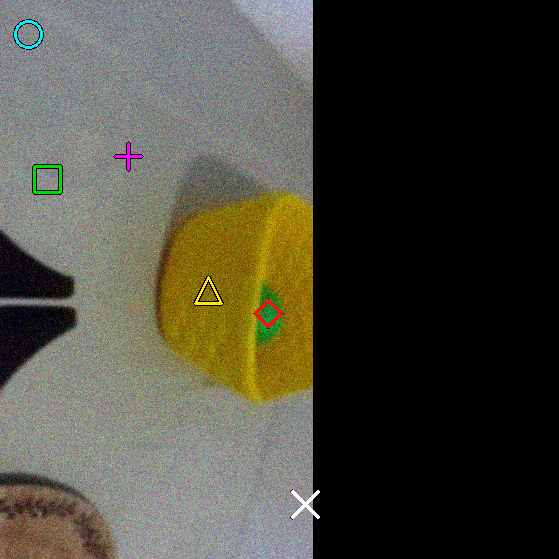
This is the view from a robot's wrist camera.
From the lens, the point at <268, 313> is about 48.3 centimeters away.
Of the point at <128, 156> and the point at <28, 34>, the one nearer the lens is the point at <28, 34>.
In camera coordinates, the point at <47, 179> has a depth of 32.8 centimeters.
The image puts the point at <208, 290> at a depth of 37.7 centimeters.
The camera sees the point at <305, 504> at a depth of 59.4 centimeters.
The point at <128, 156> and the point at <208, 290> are 14.5 centimeters apart.
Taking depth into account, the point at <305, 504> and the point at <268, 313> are 35.8 centimeters apart.
